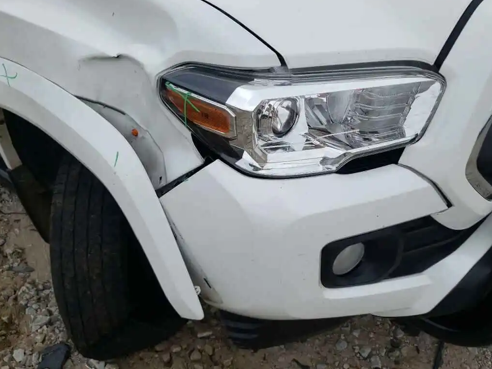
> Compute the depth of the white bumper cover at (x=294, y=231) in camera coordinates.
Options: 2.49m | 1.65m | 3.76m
1.65m
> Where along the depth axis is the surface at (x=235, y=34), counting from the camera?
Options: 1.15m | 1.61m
1.61m
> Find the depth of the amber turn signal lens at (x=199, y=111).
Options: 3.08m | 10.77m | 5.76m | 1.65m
1.65m
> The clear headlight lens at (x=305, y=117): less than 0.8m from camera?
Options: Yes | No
No
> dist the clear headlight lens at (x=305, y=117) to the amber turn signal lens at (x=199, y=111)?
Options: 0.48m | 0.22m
0.22m
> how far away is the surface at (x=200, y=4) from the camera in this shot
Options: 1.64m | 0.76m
1.64m
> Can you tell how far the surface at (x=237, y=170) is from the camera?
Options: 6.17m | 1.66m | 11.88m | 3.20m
1.66m
